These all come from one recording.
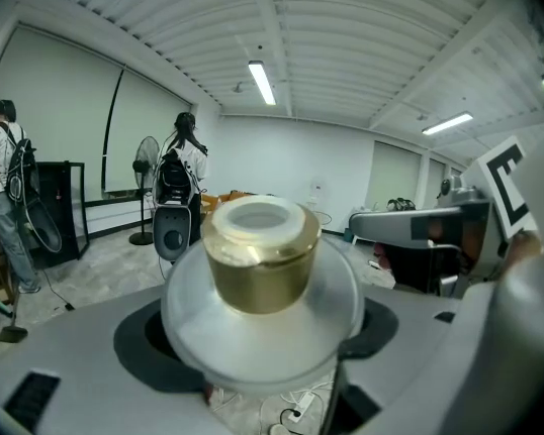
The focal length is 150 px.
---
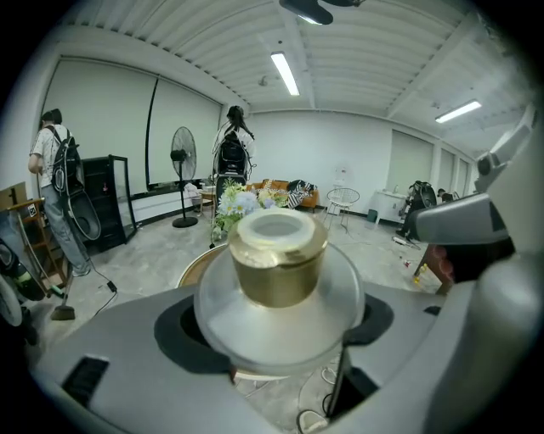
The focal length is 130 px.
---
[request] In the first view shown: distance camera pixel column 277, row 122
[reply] Roughly 3.42 m.
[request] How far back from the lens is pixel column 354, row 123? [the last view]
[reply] Roughly 2.52 m.
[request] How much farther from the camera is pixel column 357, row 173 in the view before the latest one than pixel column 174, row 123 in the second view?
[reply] 1.65 m.
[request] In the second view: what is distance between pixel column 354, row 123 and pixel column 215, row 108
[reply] Roughly 3.50 m.
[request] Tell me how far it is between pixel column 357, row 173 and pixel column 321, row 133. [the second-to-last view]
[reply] Roughly 1.29 m.
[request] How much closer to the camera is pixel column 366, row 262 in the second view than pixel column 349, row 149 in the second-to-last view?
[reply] 2.04 m.
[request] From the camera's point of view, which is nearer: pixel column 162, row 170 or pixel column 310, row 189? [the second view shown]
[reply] Pixel column 162, row 170.
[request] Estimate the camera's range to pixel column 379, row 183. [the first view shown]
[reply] Roughly 3.34 m.
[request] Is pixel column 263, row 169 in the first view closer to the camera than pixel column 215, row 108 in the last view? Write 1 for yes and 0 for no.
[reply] 0
